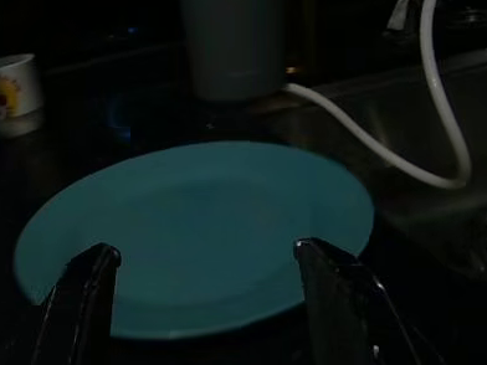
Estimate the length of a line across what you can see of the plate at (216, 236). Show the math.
True size ≈ 19.9 cm
Edge pixels: (17, 273), (371, 208)
Apparent size = sqrt((371 - 17)^2 + (273 - 208)^2) = 360 px
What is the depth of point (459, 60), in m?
0.589
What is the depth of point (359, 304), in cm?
8.0
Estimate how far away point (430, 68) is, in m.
0.477
